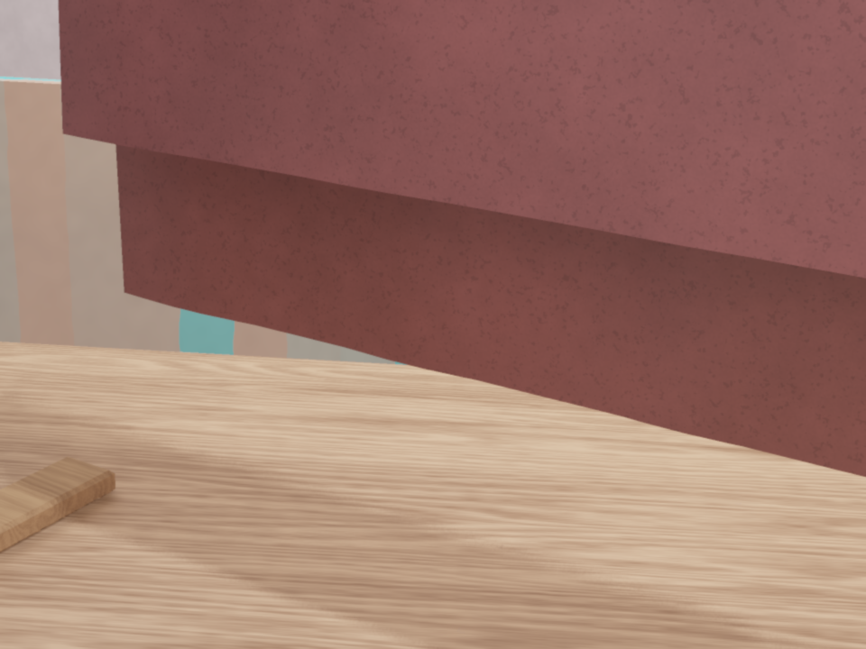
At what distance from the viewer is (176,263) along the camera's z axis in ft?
1.480

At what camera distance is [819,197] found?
30.9 cm

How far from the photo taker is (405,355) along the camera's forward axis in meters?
0.413

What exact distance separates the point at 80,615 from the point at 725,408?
0.278 meters

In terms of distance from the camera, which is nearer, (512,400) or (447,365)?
(447,365)

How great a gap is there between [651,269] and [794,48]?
3.22 inches

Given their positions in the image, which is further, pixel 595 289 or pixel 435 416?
pixel 435 416

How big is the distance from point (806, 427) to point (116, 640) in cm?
27.8

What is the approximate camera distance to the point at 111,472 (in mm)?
594

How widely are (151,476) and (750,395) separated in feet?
1.144

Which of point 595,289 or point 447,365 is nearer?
point 595,289

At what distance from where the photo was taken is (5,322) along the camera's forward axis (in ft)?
3.319

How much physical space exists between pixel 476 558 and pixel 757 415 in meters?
0.223

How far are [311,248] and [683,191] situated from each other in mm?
143

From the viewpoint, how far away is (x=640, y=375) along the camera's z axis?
37.4 centimetres

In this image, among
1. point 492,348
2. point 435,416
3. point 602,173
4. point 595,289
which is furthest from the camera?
point 435,416

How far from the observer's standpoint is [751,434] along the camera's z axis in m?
0.363

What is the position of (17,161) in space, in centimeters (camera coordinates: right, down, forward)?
(-32.0, -12.5, 96.7)

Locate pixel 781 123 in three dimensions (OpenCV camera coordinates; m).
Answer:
(0.086, -0.049, 0.309)

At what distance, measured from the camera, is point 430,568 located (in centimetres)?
54.6

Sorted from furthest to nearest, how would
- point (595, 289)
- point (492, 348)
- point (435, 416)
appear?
point (435, 416) → point (492, 348) → point (595, 289)

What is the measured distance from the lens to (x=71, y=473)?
58.9cm

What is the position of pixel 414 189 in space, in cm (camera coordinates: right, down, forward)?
(-0.5, -3.9, 36.4)
